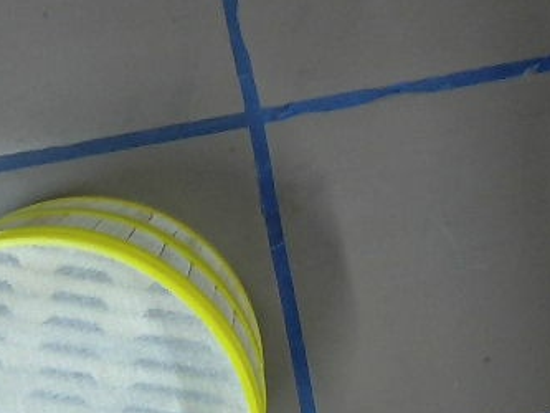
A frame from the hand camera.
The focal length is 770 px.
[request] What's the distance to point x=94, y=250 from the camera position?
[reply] About 36.7 centimetres from the camera.
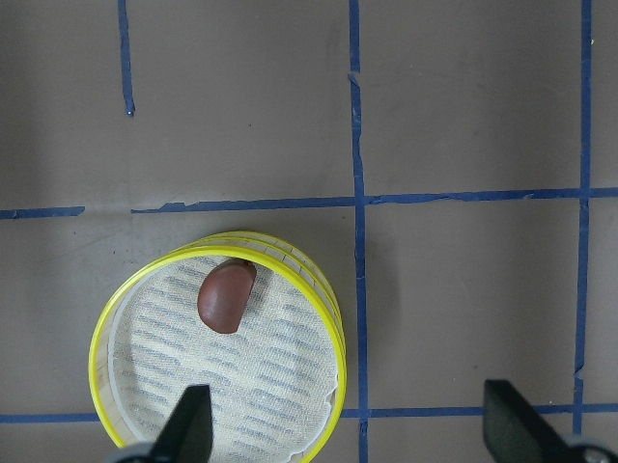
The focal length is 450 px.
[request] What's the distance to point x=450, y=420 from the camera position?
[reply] About 50.2 centimetres from the camera.
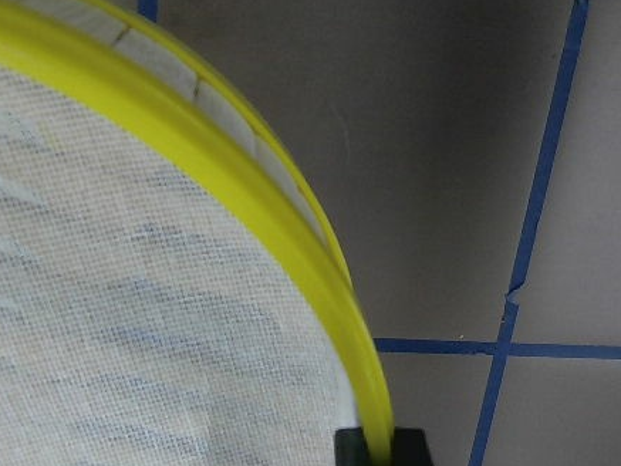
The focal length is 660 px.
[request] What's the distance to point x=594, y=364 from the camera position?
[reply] About 45.5 centimetres from the camera.
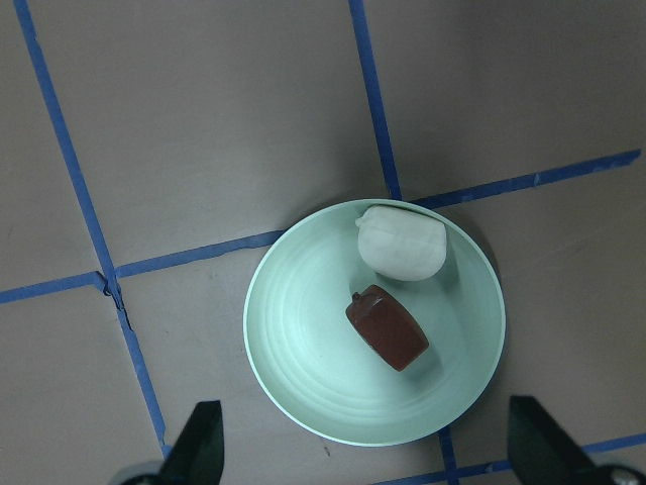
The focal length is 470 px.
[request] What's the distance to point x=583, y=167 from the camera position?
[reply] About 35.4 centimetres from the camera.
